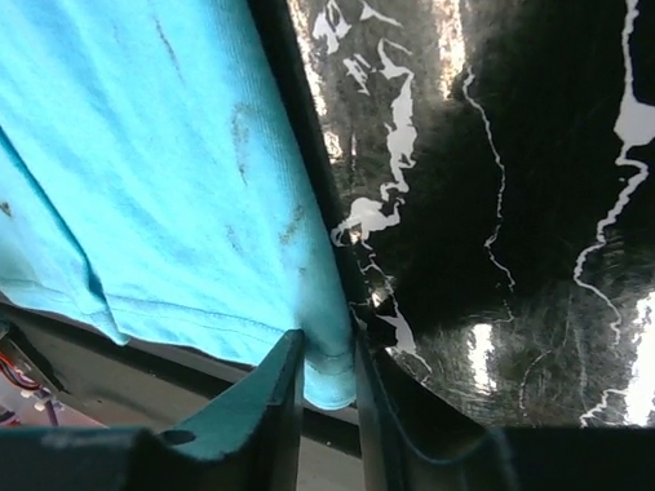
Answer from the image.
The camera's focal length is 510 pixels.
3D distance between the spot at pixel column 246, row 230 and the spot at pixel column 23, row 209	12.0 cm
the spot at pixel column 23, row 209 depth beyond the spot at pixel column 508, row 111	11.6 cm
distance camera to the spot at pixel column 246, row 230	13.4 cm
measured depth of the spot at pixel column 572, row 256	9.6 cm
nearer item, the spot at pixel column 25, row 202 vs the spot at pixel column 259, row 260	the spot at pixel column 259, row 260
